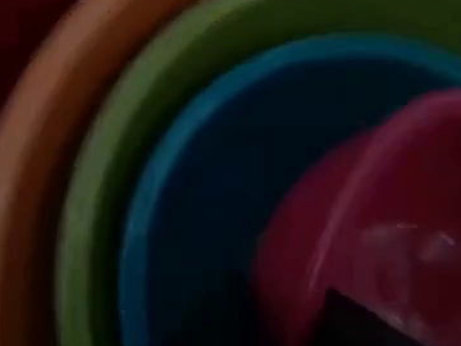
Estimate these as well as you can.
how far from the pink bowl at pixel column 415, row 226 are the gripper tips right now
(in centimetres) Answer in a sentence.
The separation between the fingertips and the pink bowl at pixel column 415, row 226 measures 5.6 centimetres.

